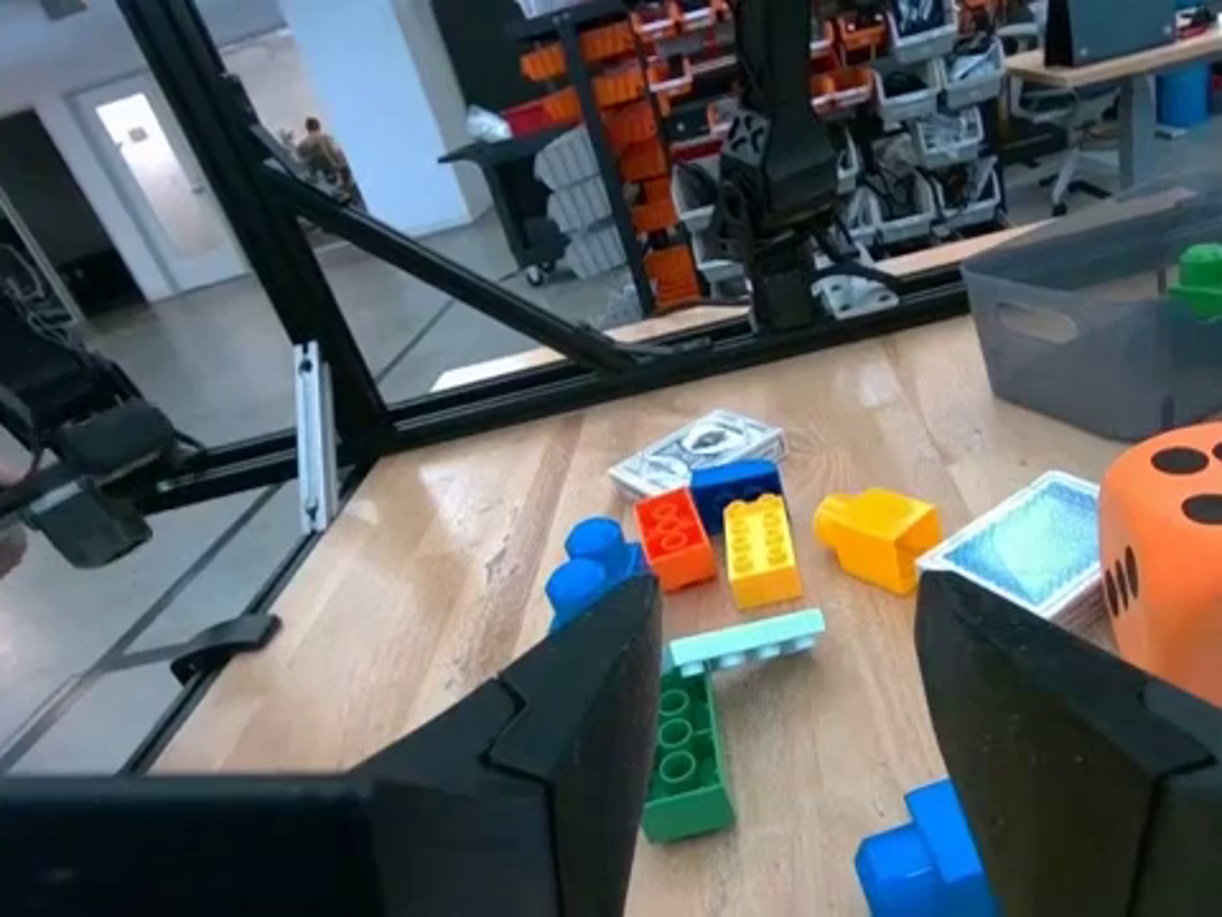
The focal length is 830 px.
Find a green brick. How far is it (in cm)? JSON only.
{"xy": [688, 798], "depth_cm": 27.4}
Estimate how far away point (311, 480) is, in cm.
60.7
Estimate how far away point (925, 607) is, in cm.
10.1
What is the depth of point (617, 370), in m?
0.655
